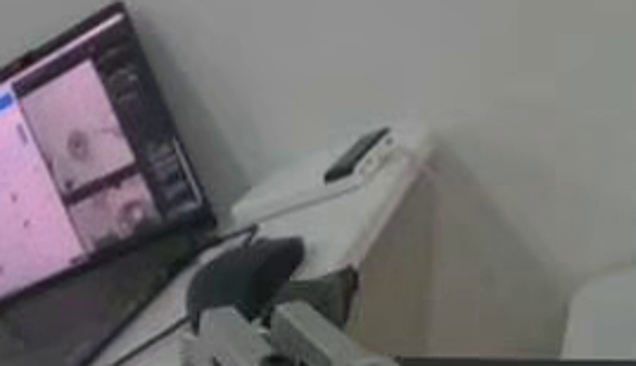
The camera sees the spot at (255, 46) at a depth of thirty-one inches.
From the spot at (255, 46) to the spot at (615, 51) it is fourteen inches.
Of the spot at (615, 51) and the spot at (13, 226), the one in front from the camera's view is the spot at (615, 51).
